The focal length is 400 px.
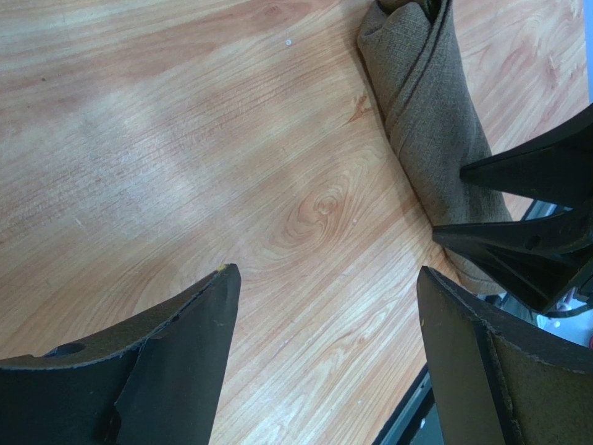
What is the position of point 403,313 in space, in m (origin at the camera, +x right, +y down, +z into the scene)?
(0.077, 0.065, 0.282)

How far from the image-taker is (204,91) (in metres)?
0.173

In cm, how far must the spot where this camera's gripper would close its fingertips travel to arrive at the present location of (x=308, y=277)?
7.2

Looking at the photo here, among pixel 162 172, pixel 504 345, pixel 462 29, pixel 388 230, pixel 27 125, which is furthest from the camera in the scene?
pixel 462 29

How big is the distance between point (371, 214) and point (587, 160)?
4.94 inches

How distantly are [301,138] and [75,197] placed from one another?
0.108 metres

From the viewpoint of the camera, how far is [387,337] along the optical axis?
27.2 centimetres

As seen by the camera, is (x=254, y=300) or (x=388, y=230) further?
(x=388, y=230)

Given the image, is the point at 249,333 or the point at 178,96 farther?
the point at 249,333

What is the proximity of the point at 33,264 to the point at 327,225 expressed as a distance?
0.136 metres

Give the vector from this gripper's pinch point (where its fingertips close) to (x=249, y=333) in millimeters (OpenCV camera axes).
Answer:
(-35, 34, 49)

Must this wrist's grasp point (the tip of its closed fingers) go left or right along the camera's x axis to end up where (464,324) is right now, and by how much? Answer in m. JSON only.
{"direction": "right", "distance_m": 0.029}

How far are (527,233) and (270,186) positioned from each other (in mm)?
132

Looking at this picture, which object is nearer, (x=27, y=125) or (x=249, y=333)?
(x=27, y=125)

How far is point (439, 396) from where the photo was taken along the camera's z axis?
114 millimetres

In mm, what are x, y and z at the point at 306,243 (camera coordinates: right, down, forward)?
(6, 12, 217)

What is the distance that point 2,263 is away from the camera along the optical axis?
0.438ft

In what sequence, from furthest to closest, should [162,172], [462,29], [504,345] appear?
[462,29] > [162,172] > [504,345]

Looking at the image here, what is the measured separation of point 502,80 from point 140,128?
0.343 m

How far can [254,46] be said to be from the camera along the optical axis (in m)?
0.187

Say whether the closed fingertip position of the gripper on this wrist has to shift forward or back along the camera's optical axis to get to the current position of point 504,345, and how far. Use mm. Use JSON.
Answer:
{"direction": "back", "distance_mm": 74}

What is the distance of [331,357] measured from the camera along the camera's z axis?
0.236 m

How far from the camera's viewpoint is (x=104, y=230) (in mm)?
152

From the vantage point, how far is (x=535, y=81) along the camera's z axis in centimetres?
42.1

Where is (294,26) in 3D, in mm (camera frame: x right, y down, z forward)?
(-1, -98, 201)

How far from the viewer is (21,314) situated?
13.7 centimetres

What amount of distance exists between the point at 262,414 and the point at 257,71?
6.67 inches
